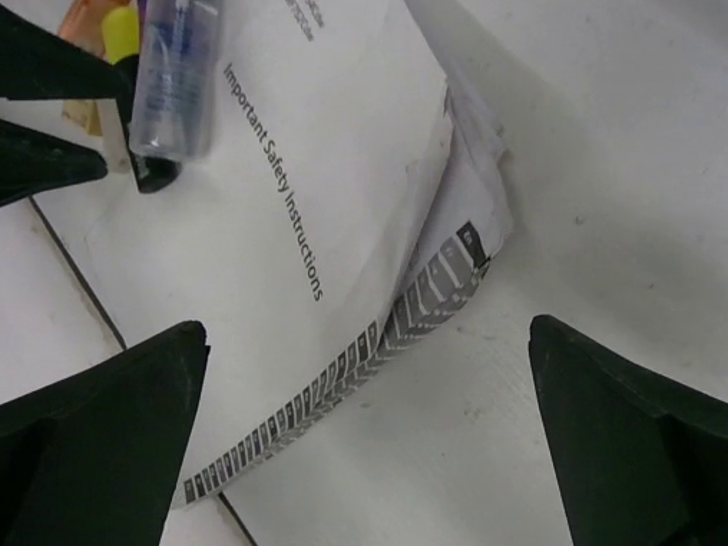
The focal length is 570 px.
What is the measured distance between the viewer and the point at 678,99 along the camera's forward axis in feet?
0.58

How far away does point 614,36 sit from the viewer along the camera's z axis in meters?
0.18

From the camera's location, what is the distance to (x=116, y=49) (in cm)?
31.6

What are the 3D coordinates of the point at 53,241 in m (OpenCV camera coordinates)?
(-0.214, -0.022, 0.397)

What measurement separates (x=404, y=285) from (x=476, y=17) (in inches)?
4.29

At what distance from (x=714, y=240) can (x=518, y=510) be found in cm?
12.5

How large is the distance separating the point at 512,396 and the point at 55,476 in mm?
169

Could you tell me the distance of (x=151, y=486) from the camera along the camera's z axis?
0.12 m

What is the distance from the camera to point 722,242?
17.3 centimetres

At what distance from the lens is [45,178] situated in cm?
21.7

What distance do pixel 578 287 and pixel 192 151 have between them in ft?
0.66

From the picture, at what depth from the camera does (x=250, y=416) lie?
0.991 ft

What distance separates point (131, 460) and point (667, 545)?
92 millimetres

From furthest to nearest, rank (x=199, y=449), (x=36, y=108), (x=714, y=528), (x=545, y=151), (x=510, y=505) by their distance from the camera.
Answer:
(x=36, y=108) > (x=199, y=449) > (x=510, y=505) > (x=545, y=151) > (x=714, y=528)

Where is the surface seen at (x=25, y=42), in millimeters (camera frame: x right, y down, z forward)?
(-127, -87, 213)

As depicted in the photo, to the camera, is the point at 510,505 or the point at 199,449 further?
the point at 199,449

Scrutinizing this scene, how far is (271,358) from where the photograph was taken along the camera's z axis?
28.9cm

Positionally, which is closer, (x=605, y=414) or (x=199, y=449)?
(x=605, y=414)

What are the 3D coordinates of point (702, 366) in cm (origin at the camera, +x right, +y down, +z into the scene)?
(11.0, 3.0, 18.0)

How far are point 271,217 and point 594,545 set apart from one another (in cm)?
21.2

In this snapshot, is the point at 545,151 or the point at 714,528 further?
the point at 545,151

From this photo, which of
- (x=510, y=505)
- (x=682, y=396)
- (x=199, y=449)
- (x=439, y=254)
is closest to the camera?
(x=682, y=396)

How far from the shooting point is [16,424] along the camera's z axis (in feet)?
0.28
